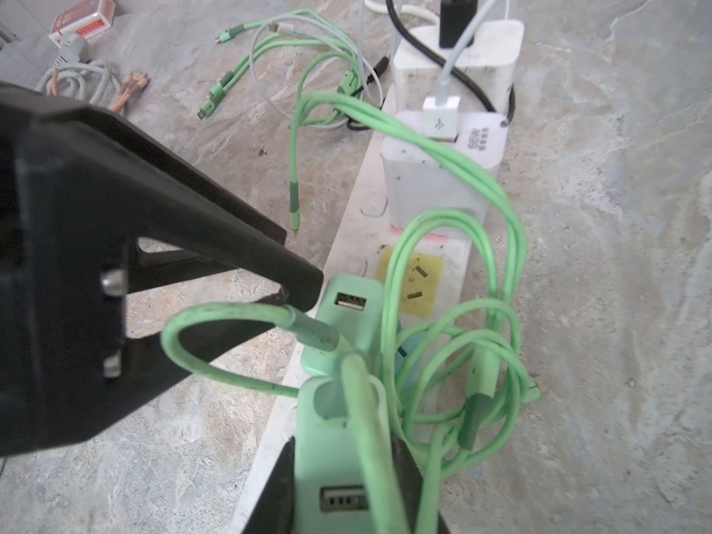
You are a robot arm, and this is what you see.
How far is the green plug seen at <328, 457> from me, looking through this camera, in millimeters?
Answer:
72mm
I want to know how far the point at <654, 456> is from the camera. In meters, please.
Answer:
0.138m
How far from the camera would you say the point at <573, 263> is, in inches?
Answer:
7.1in
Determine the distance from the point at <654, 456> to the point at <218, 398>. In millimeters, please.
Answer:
237mm
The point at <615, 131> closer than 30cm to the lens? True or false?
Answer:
true
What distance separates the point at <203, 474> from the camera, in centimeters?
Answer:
17.4cm
